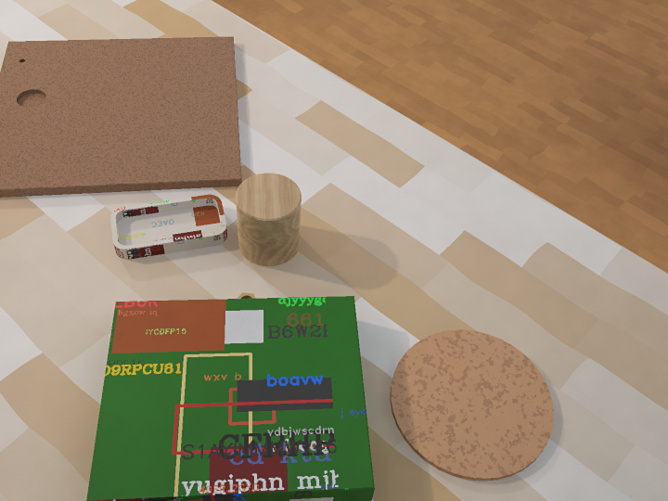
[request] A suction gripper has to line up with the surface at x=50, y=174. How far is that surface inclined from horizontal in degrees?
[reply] 0 degrees
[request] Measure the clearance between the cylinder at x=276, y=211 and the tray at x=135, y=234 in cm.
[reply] 1 cm
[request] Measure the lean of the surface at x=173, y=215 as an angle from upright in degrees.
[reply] 89 degrees
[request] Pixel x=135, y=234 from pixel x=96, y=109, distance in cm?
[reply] 14 cm
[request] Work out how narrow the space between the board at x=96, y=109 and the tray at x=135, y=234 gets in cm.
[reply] 2 cm
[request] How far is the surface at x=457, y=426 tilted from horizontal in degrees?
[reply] 0 degrees
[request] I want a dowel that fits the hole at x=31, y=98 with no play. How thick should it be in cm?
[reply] 2 cm
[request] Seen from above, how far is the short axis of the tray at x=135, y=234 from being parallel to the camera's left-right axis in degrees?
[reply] 72 degrees
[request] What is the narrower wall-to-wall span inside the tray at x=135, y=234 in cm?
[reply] 3 cm
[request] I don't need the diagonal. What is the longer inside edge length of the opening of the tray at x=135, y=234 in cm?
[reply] 7 cm
